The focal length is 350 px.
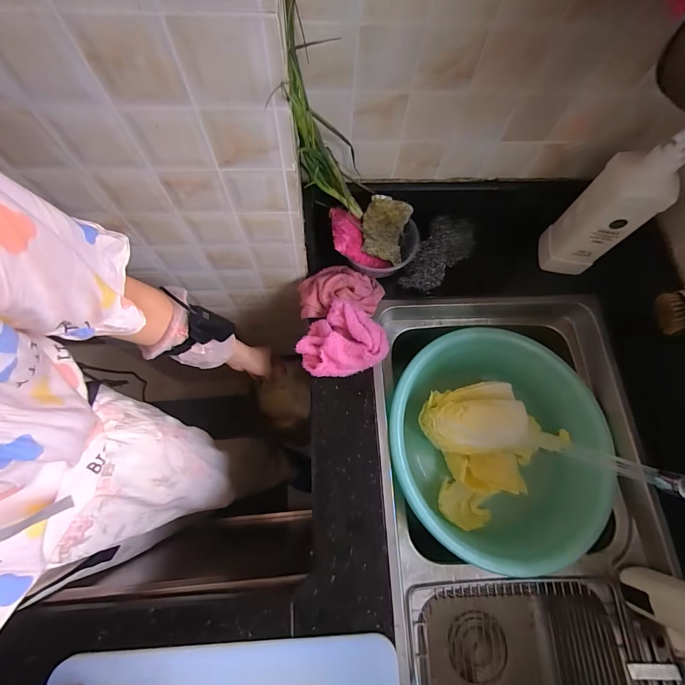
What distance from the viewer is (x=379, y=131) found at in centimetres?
50.6

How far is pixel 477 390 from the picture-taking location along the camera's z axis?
64.1 cm

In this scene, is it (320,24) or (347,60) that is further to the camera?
(347,60)

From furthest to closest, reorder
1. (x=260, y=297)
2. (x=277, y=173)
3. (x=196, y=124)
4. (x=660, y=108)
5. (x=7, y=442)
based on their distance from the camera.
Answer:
(x=260, y=297) → (x=660, y=108) → (x=277, y=173) → (x=196, y=124) → (x=7, y=442)

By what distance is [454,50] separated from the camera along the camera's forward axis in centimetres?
39.7

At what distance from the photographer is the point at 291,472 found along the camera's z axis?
122.8cm

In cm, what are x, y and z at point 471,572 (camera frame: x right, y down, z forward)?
(19.7, 35.2, 53.6)

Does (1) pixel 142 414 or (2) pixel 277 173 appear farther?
(1) pixel 142 414

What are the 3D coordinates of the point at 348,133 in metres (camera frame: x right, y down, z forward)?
(0.009, -0.303, 0.509)

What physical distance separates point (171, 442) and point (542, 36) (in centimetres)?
72.3

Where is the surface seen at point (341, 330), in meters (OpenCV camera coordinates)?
(-0.001, -0.021, 0.594)

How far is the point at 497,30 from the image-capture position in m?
0.394

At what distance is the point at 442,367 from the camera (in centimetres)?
64.9

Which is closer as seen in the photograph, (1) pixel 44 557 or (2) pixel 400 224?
(1) pixel 44 557

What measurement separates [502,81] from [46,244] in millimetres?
525

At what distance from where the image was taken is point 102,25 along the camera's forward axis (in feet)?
0.871

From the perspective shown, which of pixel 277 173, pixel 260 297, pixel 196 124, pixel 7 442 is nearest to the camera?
pixel 7 442

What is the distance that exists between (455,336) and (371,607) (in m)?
0.436

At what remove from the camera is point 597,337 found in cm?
65.4

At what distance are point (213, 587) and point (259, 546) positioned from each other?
54.9cm

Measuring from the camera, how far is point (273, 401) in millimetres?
1092

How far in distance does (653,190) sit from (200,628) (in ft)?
2.752

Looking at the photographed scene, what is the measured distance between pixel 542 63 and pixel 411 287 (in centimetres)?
33.3
